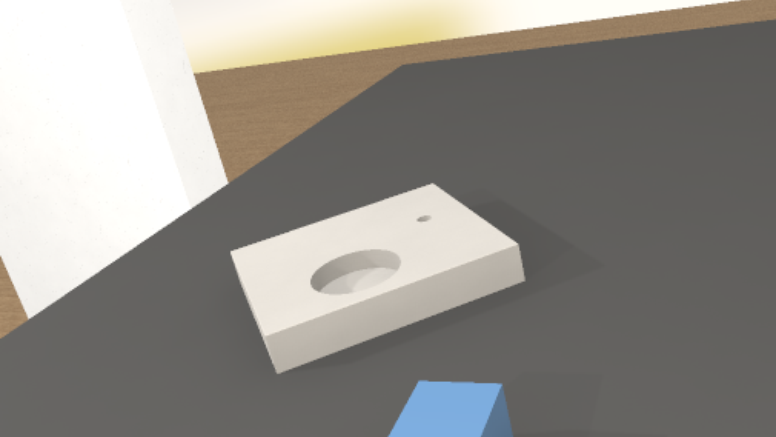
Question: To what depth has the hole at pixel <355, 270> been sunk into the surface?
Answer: 0.9 centimeters.

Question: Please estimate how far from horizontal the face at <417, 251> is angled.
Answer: 0 deg.

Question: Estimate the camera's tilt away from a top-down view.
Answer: 68 deg.

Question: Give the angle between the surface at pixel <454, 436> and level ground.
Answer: 0 deg.

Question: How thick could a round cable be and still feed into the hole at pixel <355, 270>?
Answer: 3.7 centimeters.

